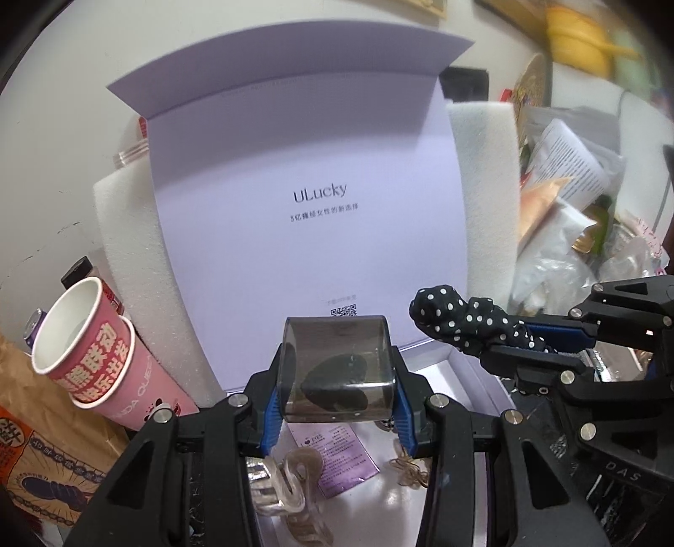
Out of the spot at (277, 153) and the purple sachet at (337, 455), closest to the camera is the spot at (277, 153).
Out of the spot at (159, 401) and the spot at (261, 468), closest to the camera is the spot at (261, 468).
Out of the small beige clip at (409, 466) and the spot at (433, 326), closest to the camera is the spot at (433, 326).
Out of the spot at (538, 192) and the spot at (279, 283), closest to the camera is the spot at (279, 283).
The Euclidean distance from the spot at (261, 468) to the small beige clip at (409, 466) measures 5 inches.
In camera coordinates, the spot at (237, 364) has a depth of 7 inches.
